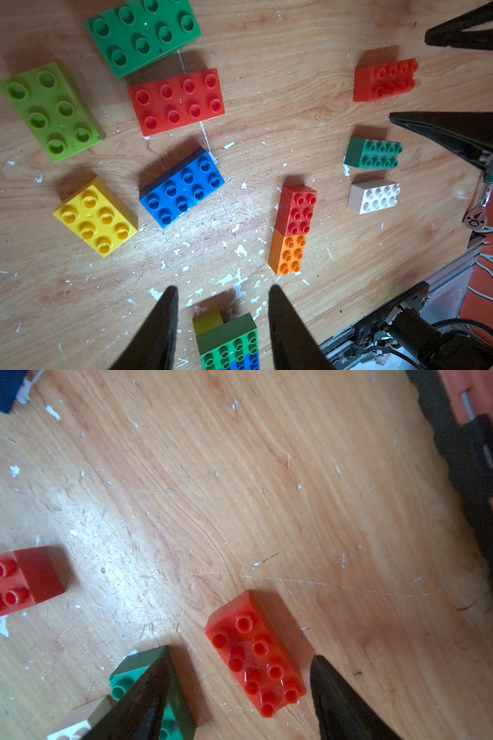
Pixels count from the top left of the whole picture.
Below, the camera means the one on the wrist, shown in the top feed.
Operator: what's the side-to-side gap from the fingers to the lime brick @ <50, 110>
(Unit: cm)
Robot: left by 10.4 cm
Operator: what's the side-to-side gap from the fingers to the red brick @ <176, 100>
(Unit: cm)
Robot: left by 3.3 cm
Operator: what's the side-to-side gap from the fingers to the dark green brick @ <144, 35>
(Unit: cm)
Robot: left by 4.9 cm
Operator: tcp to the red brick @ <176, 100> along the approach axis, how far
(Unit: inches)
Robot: about 3.7 in
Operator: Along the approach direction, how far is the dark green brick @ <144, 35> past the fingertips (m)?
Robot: about 0.091 m
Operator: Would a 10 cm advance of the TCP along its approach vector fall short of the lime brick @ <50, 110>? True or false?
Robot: false
